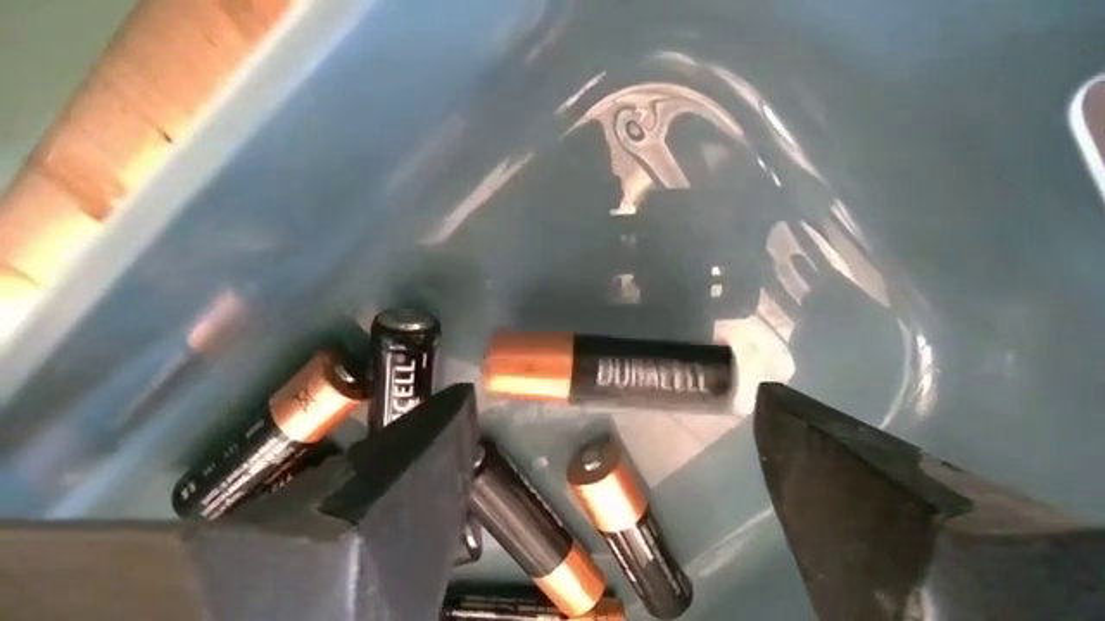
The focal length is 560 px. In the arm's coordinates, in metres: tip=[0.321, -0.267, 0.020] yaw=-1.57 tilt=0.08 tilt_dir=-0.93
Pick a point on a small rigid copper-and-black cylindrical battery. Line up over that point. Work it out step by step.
Small rigid copper-and-black cylindrical battery: at (404, 333)
Going straight down, the gripper lands at: (613, 409)
Offset right in the image ≈ -0.040 m
Offset up in the image ≈ 0.015 m
Image right, in the arm's axes = (cos(yaw), sin(yaw)) = (cos(-1.57), sin(-1.57)) = (0.001, -1.000)
Image up, in the arm's axes = (-sin(yaw), cos(yaw)) = (1.000, 0.001)
Move = offset right × image right + offset up × image up = -0.040 × (0.001, -1.000) + 0.015 × (1.000, 0.001) = (0.015, 0.040) m
New position = tip + move = (0.321, -0.267) + (0.015, 0.040) = (0.336, -0.227) m
Length of the move = √(0.015² + 0.040²) = 0.043 m
Lined up before moving (within 0.02 m)? 0.043 ≥ 0.02, so no
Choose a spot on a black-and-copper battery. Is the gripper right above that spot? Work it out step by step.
Black-and-copper battery: at (605, 480)
Going straight down, the gripper lands at: (613, 409)
Offset right in the image ≈ 0.000 m
Offset up in the image ≈ -0.021 m
Image right, in the arm's axes = (cos(yaw), sin(yaw)) = (cos(-1.57), sin(-1.57)) = (0.001, -1.000)
Image up, in the arm's axes = (-sin(yaw), cos(yaw)) = (1.000, 0.001)
Move = offset right × image right + offset up × image up = 0.000 × (0.001, -1.000) + (-0.021) × (1.000, 0.001) = (-0.021, 0.000) m
New position = tip + move = (0.321, -0.267) + (-0.021, 0.000) = (0.300, -0.267) m
Length of the move = √((-0.021)² + 0.000²) = 0.021 m
Lined up (within 0.02 m)? 0.021 ≥ 0.02, so no
